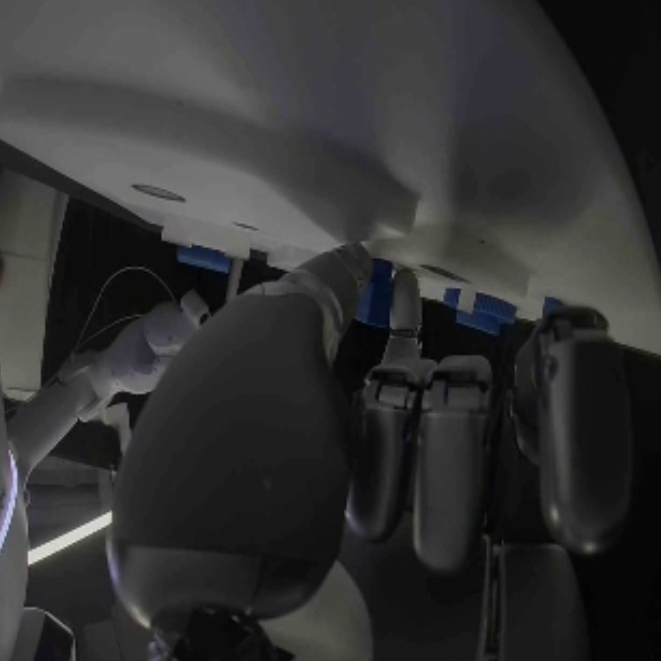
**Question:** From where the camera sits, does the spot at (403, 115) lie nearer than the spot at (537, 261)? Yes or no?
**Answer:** yes

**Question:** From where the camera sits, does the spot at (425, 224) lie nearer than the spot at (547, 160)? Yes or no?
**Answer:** no

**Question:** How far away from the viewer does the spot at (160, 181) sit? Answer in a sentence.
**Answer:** Along the camera's viewing axis, the spot at (160, 181) is 3.2 inches out.

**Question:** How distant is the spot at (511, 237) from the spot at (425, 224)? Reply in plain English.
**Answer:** Straight-line distance, the spot at (425, 224) to the spot at (511, 237): 1.1 inches.

